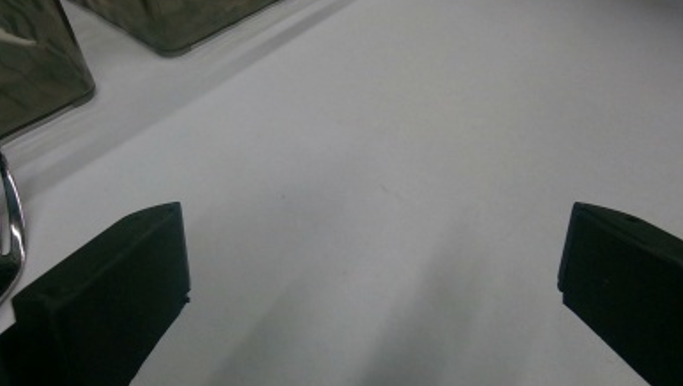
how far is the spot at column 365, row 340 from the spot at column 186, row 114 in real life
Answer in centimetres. 12.6 cm
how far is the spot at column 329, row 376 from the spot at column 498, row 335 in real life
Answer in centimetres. 5.9 cm
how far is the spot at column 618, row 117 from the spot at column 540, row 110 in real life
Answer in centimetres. 4.7 cm
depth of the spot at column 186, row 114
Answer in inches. 6.9 in
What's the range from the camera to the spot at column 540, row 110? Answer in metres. 0.211 m
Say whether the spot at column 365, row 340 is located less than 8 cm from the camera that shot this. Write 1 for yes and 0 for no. 0
